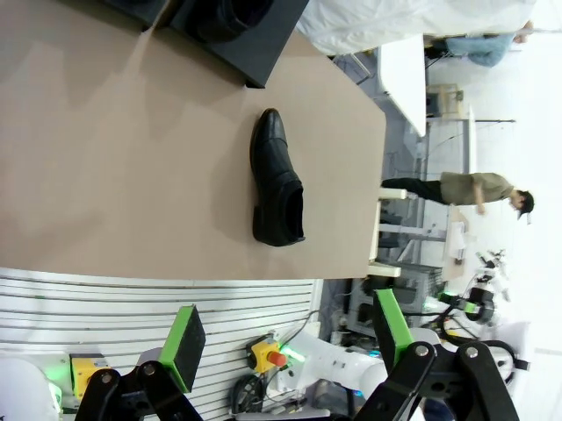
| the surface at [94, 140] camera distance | 38.9 cm |
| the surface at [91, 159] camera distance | 39.0 cm |
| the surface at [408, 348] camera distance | 9.7 cm |
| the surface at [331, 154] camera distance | 83.7 cm |
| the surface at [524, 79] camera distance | 279.9 cm |
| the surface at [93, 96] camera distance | 37.7 cm |
